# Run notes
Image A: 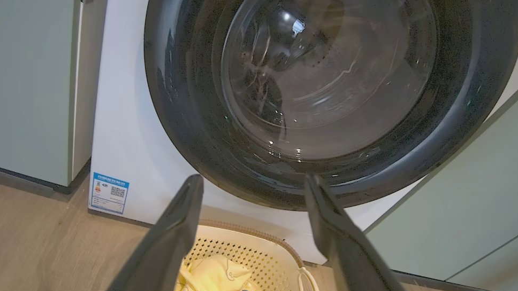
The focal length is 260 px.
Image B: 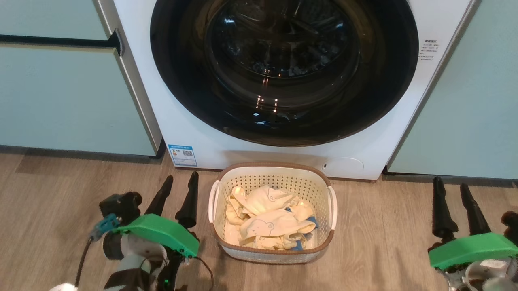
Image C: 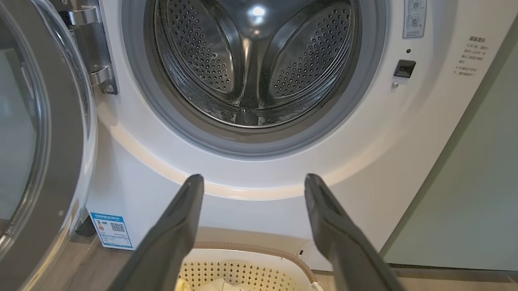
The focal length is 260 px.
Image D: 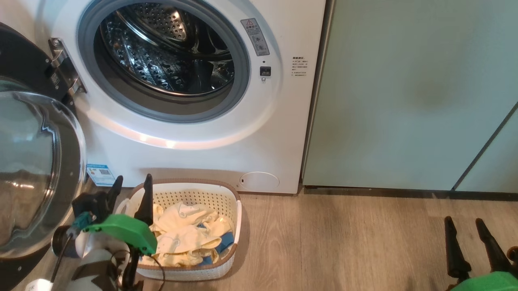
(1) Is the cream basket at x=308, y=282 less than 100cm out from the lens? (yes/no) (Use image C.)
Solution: yes
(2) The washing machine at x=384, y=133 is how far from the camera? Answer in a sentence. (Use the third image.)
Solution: The washing machine at x=384, y=133 has a depth from the camera of 39.6cm.
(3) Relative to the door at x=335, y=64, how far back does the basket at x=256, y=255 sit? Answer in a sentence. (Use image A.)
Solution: Taking the door at x=335, y=64 as the reference, the basket at x=256, y=255 is farther away by 16.9cm.
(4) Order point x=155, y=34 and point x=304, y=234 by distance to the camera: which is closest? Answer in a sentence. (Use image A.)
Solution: Of point x=155, y=34 and point x=304, y=234, nearest the camera position is point x=155, y=34.
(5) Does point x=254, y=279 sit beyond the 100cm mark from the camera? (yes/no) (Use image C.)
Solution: no
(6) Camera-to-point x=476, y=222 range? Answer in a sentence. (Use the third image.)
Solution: From the look of it, point x=476, y=222 is 48.7cm from the camera.
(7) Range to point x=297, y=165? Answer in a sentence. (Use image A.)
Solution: Point x=297, y=165 is at a depth of 47.1cm.
